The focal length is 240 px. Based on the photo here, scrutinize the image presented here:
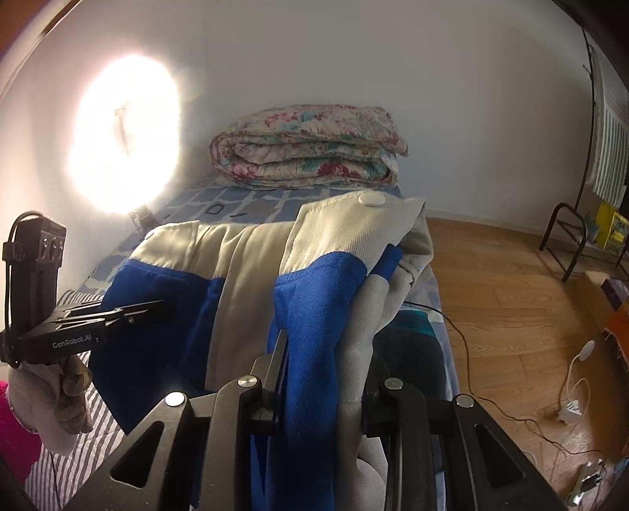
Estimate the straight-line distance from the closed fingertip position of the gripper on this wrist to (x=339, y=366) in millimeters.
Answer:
44

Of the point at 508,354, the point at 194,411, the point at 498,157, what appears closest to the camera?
the point at 194,411

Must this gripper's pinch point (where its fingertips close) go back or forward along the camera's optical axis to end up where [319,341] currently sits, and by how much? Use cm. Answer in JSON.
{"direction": "back", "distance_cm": 4.4}

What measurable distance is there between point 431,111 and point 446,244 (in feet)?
2.333

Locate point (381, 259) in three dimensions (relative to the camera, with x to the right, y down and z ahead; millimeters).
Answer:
(30, -5, 109)

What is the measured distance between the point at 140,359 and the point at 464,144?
5.019ft

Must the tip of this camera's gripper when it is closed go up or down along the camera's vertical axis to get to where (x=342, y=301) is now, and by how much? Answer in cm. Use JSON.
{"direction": "up", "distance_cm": 2.5}

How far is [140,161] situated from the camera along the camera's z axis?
2.487 feet

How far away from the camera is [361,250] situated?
106 mm

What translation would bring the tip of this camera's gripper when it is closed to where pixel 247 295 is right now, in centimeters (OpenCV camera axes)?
(-4.9, -1.9, 3.9)

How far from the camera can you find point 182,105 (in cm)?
93.4

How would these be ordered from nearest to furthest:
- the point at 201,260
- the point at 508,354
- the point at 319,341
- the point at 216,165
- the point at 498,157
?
the point at 319,341
the point at 201,260
the point at 508,354
the point at 216,165
the point at 498,157

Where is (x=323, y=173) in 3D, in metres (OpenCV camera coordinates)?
(0.029, -0.341, 0.806)

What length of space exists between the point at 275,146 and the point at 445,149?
935 mm

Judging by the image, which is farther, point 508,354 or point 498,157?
point 498,157

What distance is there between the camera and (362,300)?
9.9 cm

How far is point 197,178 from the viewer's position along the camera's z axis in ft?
3.399

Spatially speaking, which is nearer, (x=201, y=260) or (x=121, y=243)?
(x=201, y=260)

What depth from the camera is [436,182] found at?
1.215m

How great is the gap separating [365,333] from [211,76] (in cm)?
144.2

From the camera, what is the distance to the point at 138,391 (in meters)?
0.156

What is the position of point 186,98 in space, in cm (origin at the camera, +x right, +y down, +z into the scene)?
(-72.4, -96.7, 96.3)

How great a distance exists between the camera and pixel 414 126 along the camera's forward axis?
1035 millimetres

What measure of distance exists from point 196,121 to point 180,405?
1.479 meters

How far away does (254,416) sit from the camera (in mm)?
67

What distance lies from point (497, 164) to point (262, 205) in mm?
1360
